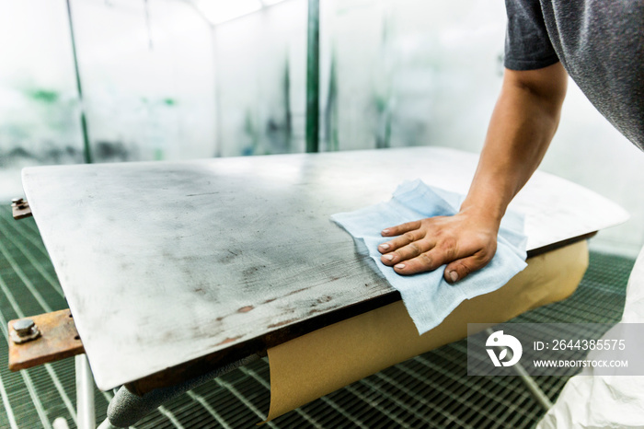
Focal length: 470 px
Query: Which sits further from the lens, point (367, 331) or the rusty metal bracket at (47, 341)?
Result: point (367, 331)
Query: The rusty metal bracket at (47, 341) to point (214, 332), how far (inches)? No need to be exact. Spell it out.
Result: eight inches
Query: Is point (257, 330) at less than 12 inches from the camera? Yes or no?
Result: no
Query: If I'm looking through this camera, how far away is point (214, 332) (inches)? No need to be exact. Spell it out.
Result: twenty-three inches
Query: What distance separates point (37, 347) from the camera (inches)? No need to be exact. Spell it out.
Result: twenty-three inches
